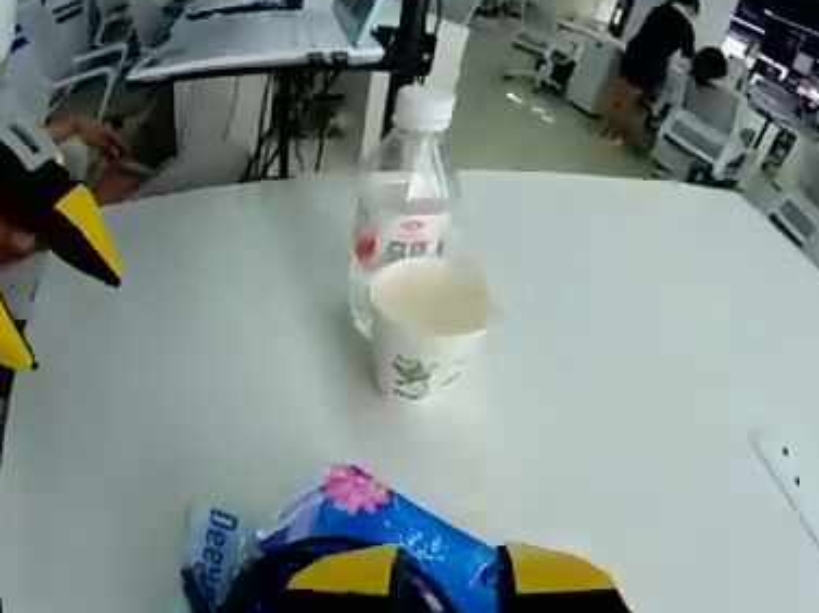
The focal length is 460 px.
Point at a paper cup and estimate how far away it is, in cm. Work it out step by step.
Location: (429, 309)
Opposite edges: (431, 257), (431, 398)
Size in pixels = 398 - 257 = 141 px
Actual size ~ 8.5 cm
Depth = focal length * actual size / size in pixels = 460 * 8.5 / 141 = 27.7 cm
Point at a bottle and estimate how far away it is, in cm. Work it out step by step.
Location: (409, 190)
Opposite edges: (358, 205), (453, 217)
Size in pixels = sqrt((453 - 358)**2 + (217 - 205)**2) = 96 px
Actual size ~ 5.5 cm
Depth = focal length * actual size / size in pixels = 460 * 5.5 / 96 = 26.4 cm
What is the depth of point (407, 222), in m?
0.251
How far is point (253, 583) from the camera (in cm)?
16.5
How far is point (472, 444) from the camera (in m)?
0.284
